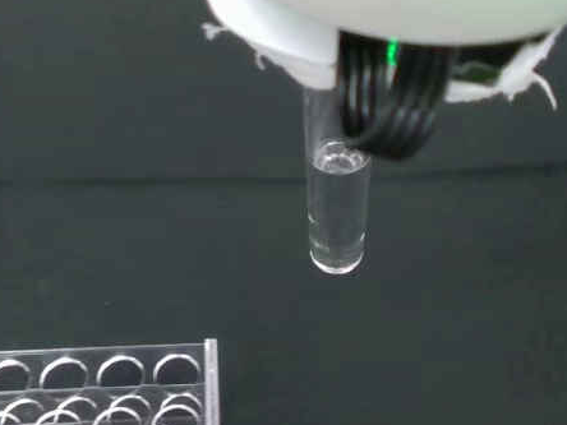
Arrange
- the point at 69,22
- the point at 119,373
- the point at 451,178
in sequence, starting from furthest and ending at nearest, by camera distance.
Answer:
the point at 69,22
the point at 451,178
the point at 119,373

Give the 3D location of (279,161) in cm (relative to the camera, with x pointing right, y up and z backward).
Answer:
(-0.3, 3.5, -52.5)

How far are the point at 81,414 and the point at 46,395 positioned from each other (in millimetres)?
21

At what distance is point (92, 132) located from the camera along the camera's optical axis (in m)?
0.536

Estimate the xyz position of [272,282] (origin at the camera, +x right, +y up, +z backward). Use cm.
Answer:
(-0.6, -4.1, -45.5)

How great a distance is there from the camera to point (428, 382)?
0.416 metres

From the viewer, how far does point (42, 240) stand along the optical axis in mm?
468

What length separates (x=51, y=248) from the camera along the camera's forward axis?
465mm

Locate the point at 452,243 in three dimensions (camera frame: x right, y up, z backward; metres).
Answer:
(0.104, -0.019, -0.483)

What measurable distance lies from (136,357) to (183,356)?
0.026 m

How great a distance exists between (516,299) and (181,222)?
20.4 cm

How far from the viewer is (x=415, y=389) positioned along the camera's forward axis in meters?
0.412

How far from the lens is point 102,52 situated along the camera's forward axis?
596 mm

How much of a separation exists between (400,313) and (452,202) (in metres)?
0.098

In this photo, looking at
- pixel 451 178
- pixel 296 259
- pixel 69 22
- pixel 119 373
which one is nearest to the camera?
pixel 119 373

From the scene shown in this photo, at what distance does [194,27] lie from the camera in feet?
2.050

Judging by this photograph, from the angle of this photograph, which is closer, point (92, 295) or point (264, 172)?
point (92, 295)

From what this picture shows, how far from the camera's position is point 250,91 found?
1.880 feet

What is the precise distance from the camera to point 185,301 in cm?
44.2

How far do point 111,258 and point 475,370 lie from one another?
8.53 inches

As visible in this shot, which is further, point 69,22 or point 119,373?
point 69,22

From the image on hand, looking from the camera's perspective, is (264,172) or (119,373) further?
(264,172)

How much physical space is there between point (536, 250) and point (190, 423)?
0.775ft
